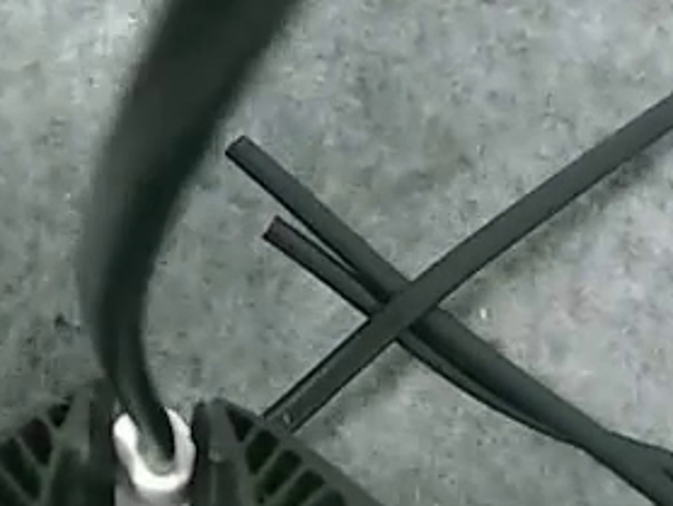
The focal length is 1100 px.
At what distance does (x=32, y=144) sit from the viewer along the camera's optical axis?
0.200m

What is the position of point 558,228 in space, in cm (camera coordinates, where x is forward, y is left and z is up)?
(19.6, -3.8, 0.4)

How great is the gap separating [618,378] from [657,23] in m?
0.069

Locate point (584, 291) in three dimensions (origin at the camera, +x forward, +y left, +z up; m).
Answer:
(0.193, -0.041, -0.006)

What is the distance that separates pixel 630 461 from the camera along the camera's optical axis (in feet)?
0.594

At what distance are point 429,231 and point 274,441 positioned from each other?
0.260 ft

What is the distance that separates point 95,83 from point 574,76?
0.088m

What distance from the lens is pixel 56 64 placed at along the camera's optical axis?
8.05 inches

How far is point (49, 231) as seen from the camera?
194 mm

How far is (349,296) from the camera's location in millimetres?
187

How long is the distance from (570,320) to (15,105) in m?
0.107

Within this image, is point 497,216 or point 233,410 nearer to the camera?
point 233,410

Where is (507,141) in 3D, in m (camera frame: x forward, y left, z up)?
(0.201, -0.030, 0.020)

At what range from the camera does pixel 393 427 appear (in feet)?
0.596

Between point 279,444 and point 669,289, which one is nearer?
point 279,444

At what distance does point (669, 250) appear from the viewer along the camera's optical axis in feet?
0.645

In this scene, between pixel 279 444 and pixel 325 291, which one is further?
pixel 325 291

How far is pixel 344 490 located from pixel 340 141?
3.82 inches

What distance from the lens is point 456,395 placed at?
0.605ft

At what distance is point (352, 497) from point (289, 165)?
0.095m

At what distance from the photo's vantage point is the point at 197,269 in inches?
7.50
